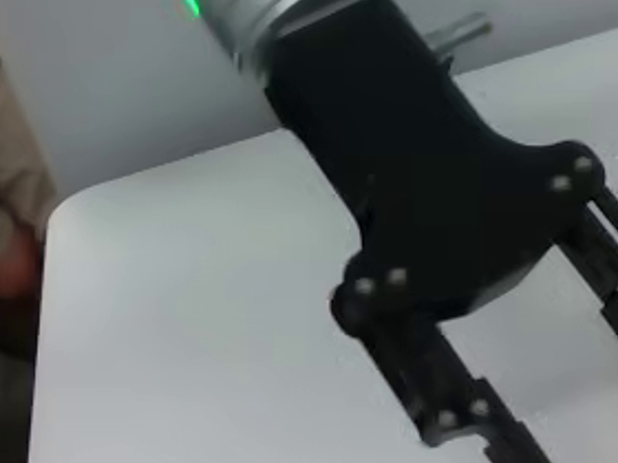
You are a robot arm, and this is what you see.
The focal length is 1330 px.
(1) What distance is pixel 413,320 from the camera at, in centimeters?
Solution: About 38.2 cm
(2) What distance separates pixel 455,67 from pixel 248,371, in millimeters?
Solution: About 257 mm
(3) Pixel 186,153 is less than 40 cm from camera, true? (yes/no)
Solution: No
